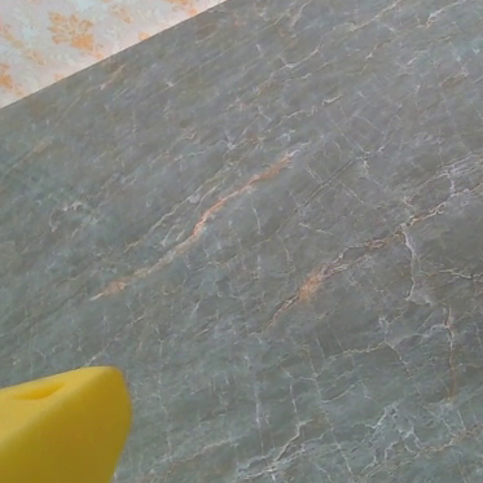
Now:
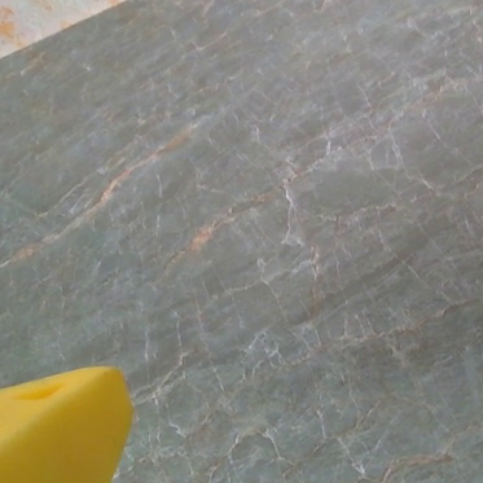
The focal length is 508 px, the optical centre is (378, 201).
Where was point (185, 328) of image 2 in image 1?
[300, 392]
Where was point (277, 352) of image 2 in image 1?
[413, 434]
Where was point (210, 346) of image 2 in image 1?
[331, 417]
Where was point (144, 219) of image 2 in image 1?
[243, 258]
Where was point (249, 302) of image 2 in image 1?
[373, 368]
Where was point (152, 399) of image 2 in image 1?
[268, 473]
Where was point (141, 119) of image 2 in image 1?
[231, 143]
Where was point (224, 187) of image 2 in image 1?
[332, 227]
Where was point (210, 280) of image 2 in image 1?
[325, 337]
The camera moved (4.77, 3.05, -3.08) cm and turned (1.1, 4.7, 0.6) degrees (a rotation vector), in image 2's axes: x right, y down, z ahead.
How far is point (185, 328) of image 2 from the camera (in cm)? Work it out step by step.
Same point in image 1: (300, 392)
Lens distortion: small
Without the rotation = (300, 392) rotated by (-1.1, -4.7, -0.6) degrees = (258, 407)
Parallax in y = 407 - 328 = 79 px
Pixels from centre = 407 - 201 = 206 px
Depth = (focal length · move down - pixels from centre · move ahead) / parallax = (508 · 3.05 - 206 · (-3.08)) / 79 = (1549.4 - (-634.48)) / 79 = 2183.88 / 79 = 27.6 cm
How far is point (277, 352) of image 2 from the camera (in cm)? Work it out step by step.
Same point in image 1: (413, 434)
Lens distortion: small
Without the rotation = (413, 434) rotated by (-1.1, -4.7, -0.6) degrees = (374, 445)
Parallax in x = 374 - 277 = 97 px
Pixels from centre = 374 - 378 = -4 px
Depth = (focal length · move right - pixels from centre · move ahead) / parallax = (508 · 4.77 - (-4) · (-3.08)) / 97 = (2423.16 - 12.32) / 97 = 2410.84 / 97 = 24.9 cm
